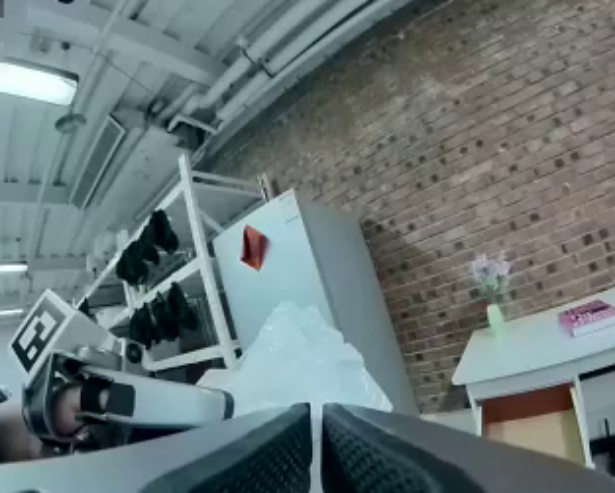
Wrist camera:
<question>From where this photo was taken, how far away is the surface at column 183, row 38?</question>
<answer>I'd estimate 1.70 m.</answer>
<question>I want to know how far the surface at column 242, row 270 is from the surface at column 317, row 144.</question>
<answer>1.00 m</answer>
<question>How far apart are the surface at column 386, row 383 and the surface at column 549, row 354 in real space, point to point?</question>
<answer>Looks like 0.71 m.</answer>
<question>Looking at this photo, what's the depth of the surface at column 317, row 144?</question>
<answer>I'd say 1.85 m.</answer>
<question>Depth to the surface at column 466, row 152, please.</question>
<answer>It's roughly 1.34 m from the lens.</answer>
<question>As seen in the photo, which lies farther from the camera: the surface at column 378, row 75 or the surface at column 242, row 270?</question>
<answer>My answer is the surface at column 378, row 75.</answer>
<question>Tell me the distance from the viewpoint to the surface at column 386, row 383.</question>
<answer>The depth is 1.23 m.</answer>
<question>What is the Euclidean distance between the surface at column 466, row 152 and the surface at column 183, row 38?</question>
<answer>I get 1.92 m.</answer>
